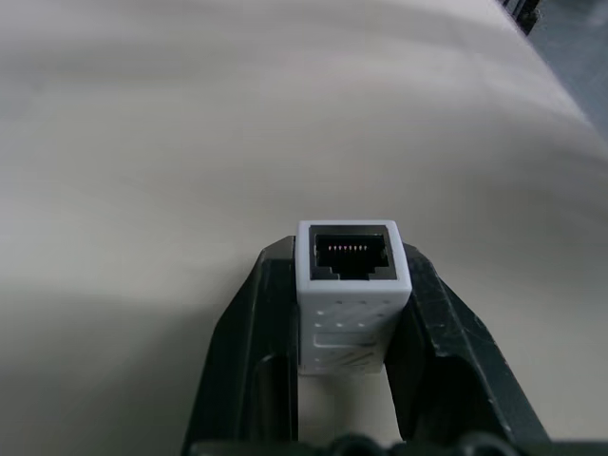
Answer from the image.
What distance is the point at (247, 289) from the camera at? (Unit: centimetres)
Approximately 7.1 cm.
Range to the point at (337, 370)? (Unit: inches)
That's 3.3 in.
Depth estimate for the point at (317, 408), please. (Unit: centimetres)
Close to 8.2 cm.
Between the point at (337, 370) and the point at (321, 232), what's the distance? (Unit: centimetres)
3.2 cm
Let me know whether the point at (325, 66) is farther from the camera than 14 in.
no
